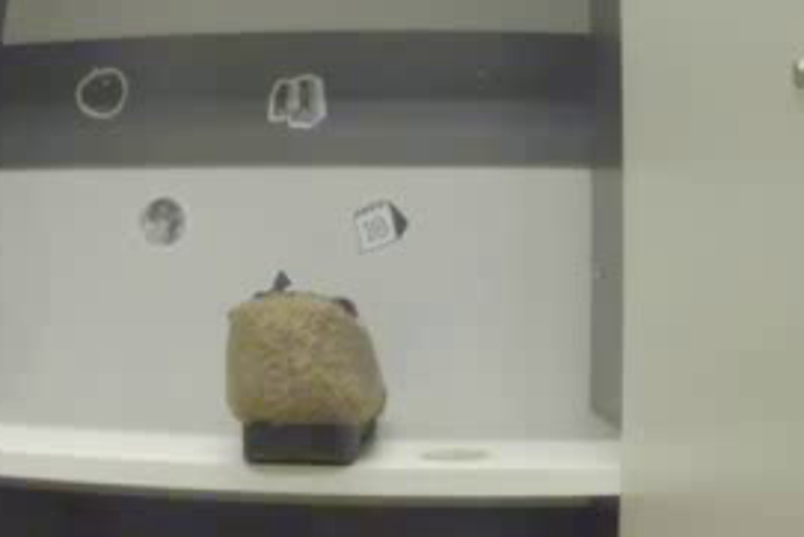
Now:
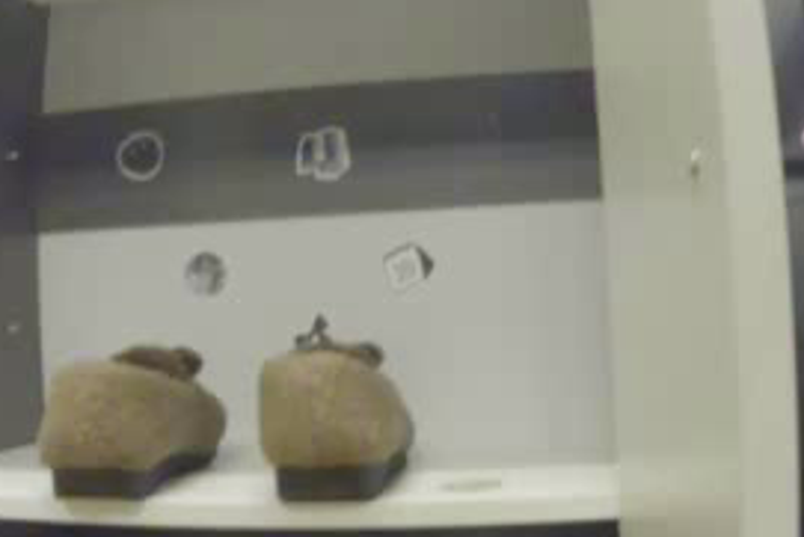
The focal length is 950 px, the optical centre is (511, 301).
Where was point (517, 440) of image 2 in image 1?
[491, 415]
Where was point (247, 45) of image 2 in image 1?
out of view
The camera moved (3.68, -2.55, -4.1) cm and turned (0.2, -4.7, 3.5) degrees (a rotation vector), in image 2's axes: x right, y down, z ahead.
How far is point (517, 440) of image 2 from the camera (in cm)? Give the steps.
Match in image 1: (491, 415)
Lens distortion: too large to triangulate
Depth ≈ 75.1 cm
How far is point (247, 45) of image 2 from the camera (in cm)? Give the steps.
Match in image 1: out of view, so can't triangulate
Depth ≈ 77.6 cm
